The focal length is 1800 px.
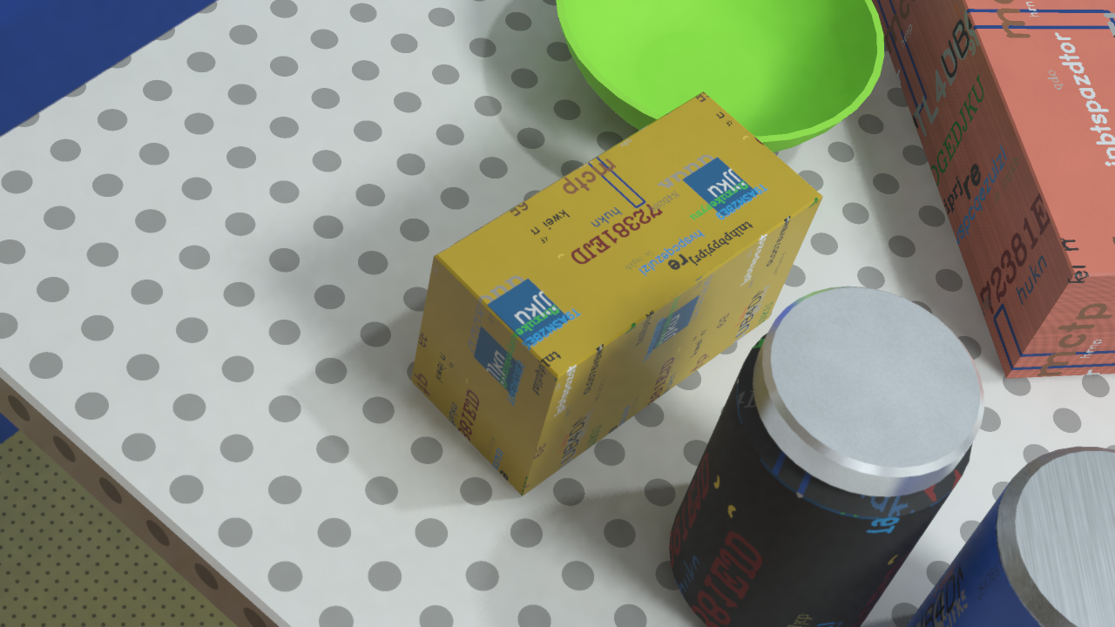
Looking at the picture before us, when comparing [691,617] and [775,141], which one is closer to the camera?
[691,617]

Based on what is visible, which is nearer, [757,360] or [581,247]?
[757,360]

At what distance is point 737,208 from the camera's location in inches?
24.37

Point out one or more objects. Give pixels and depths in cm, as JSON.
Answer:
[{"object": "jar", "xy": [826, 462], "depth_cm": 51.2}, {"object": "box", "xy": [608, 288], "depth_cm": 58.9}]

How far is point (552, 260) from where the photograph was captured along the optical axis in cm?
59.2

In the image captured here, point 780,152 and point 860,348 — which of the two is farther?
point 780,152

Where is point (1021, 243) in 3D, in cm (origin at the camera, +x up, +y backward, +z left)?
(2.6, -67.5, -17.5)

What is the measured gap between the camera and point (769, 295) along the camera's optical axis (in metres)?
0.668

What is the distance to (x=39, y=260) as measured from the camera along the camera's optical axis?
0.649m

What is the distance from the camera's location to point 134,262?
2.149 ft

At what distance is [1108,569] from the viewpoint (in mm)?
514

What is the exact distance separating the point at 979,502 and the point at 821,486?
15.6 centimetres

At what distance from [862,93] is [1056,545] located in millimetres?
249

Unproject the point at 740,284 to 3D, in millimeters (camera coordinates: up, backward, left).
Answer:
(10, -633, -65)

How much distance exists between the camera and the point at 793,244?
64.4 centimetres

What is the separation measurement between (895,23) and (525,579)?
1.046ft

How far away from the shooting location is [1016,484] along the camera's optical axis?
1.737ft

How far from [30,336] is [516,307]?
7.07 inches
